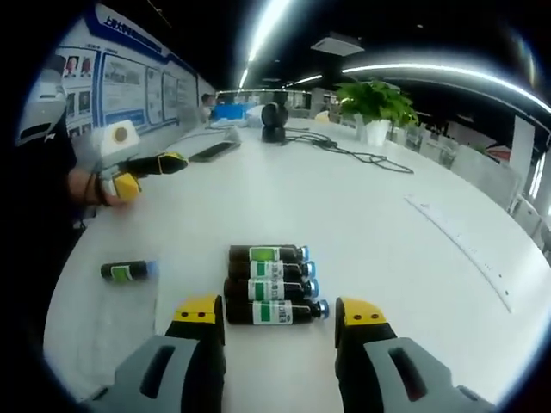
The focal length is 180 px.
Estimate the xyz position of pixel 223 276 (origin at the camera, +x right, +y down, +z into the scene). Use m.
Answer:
(-0.053, 0.055, 0.144)

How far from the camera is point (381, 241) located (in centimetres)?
18.8

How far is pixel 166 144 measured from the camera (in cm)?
274.7

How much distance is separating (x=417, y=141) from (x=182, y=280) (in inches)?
202.21

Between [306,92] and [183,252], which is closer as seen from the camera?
[183,252]

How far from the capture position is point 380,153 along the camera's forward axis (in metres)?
0.565

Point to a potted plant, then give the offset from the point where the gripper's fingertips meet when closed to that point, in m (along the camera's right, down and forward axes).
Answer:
(374, 100), offset (0.345, -0.503, 0.432)

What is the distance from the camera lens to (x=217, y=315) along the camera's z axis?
0.078 meters

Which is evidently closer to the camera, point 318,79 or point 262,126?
point 262,126

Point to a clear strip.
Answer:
(456, 232)

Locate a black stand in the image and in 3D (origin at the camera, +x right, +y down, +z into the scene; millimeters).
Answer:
(275, 120), at (-32, -298, 538)

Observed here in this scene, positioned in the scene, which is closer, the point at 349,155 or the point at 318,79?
the point at 349,155

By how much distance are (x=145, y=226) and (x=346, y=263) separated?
0.249 metres

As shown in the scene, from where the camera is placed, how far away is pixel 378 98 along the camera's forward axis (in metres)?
0.544

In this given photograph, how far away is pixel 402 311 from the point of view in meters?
0.113

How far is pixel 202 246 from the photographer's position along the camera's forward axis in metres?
0.173

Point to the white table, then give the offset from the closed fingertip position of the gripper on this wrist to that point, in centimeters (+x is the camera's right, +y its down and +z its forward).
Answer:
[343,216], offset (6.5, -5.1, 10.2)

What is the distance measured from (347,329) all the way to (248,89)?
646.2 cm

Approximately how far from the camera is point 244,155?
1.478 feet

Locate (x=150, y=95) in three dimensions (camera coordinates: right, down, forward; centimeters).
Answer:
(-219.9, -192.5, 188.9)

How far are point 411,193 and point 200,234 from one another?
1.233ft
